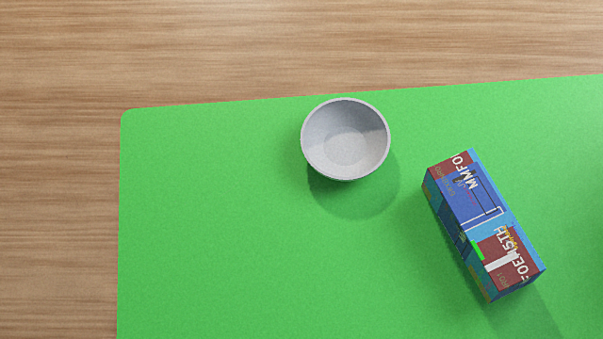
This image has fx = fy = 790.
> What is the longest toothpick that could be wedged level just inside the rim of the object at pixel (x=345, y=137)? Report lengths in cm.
9 cm
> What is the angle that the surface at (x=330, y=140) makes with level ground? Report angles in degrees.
1 deg
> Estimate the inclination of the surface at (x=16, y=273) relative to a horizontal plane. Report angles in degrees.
0 deg
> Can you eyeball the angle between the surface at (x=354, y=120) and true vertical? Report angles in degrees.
63 deg
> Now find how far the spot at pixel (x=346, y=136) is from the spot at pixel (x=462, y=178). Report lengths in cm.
15 cm
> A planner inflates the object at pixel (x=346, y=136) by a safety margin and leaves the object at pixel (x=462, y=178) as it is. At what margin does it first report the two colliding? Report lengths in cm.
5 cm
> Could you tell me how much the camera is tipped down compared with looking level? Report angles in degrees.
68 deg
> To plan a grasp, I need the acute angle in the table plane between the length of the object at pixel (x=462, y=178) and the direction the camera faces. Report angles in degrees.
22 deg
